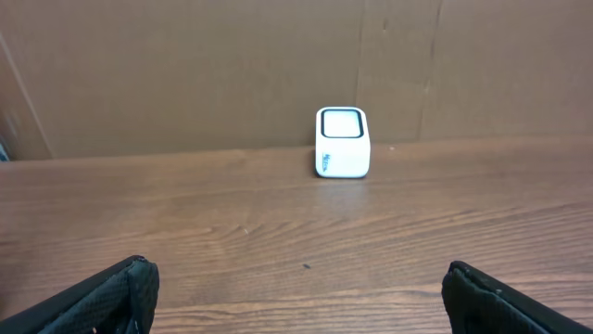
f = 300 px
I'd like to know the width of the scanner. I need it in metres. 0.090 meters
